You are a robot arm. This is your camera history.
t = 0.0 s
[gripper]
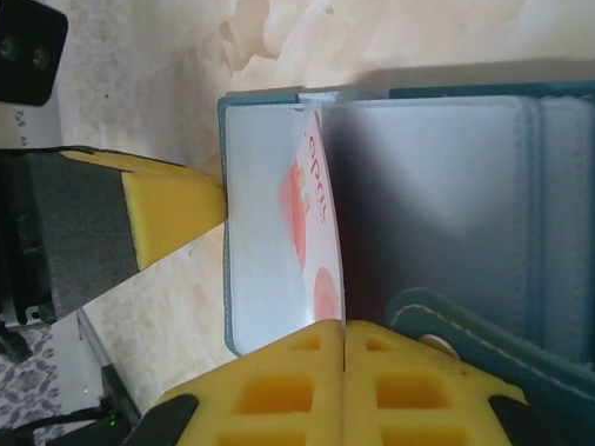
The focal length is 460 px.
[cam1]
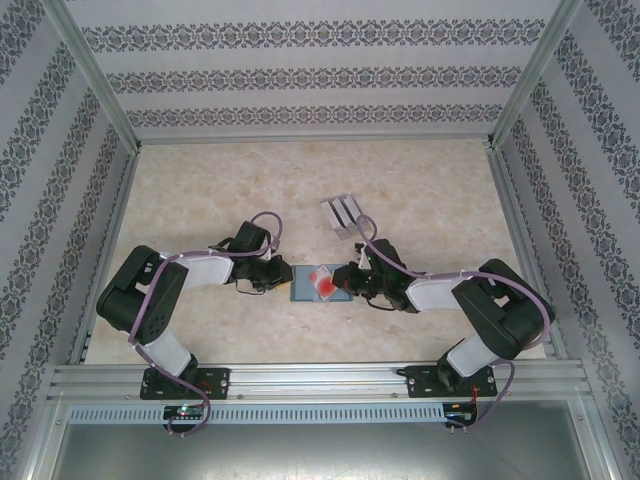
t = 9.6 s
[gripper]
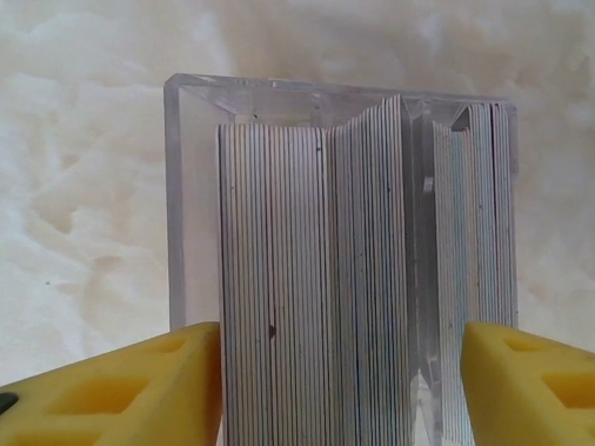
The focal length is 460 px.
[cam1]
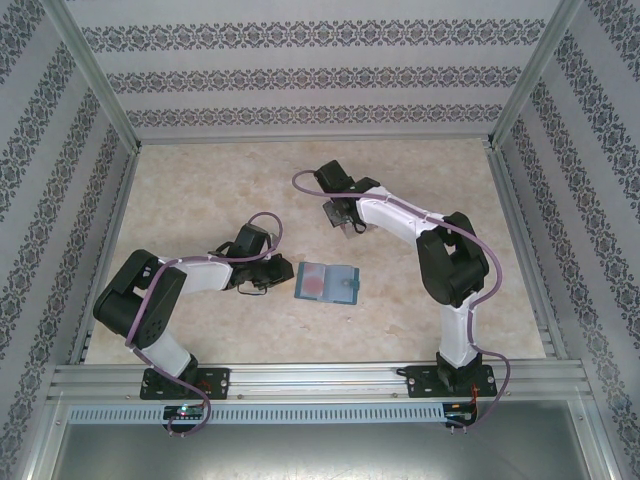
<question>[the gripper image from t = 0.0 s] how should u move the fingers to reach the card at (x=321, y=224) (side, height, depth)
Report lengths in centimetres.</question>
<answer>left: 0.6 centimetres, then up: 1.5 centimetres, then forward: 2.2 centimetres</answer>
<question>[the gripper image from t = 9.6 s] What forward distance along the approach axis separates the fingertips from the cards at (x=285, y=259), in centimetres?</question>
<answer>0.6 centimetres</answer>
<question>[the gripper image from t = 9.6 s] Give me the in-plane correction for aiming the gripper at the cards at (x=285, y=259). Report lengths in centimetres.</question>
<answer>left: 1.2 centimetres, then up: 1.7 centimetres</answer>
